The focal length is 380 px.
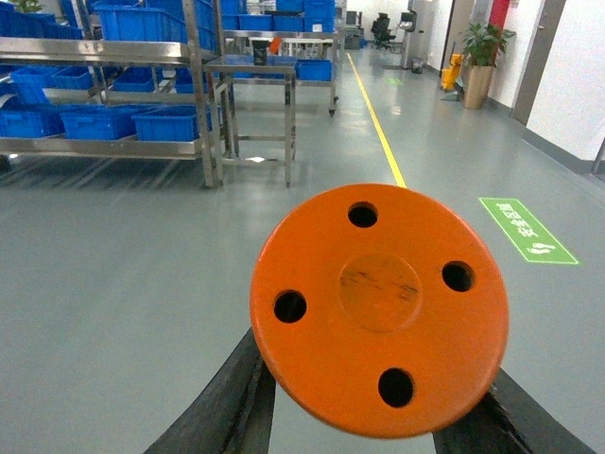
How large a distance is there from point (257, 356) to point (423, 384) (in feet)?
0.097

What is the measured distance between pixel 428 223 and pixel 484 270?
0.041 feet

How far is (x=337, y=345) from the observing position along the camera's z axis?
6.7 cm

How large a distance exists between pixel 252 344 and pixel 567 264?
88.06 inches

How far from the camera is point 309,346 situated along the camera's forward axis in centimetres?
6.6

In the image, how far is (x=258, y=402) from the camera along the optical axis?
0.069m

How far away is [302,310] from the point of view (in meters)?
0.068

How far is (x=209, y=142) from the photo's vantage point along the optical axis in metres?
2.415

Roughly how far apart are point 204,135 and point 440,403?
248.8 cm

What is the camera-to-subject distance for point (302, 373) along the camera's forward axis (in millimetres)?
65

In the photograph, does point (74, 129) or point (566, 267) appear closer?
point (566, 267)

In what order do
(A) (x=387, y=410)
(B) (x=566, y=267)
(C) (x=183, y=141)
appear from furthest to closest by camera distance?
(C) (x=183, y=141), (B) (x=566, y=267), (A) (x=387, y=410)

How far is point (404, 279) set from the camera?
0.218ft

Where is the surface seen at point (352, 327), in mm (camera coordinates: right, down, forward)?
(7, 16, 67)

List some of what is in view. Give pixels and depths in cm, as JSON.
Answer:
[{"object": "orange cap", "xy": [379, 308], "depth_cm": 6.7}]

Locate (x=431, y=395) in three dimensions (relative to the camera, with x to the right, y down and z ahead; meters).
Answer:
(0.020, 0.027, 0.063)

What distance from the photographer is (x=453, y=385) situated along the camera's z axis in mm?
64

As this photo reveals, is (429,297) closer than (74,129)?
Yes
